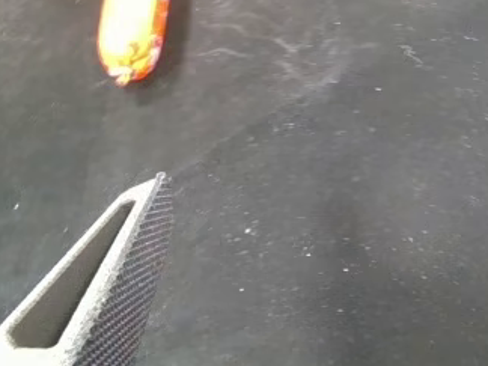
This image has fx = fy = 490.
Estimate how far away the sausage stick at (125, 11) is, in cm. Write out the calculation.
True size ≈ 3.1 cm
Endpoints: (101, 8), (168, 17)
Size in the image = √((168 - 101)² + (17 - 8)²) = 68 px
Distance = focal length × true size / size in the image = 490 × 3.1 / 68 = 22.3 cm
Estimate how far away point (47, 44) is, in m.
0.252
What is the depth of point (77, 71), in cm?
24.5
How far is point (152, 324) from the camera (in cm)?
20.1
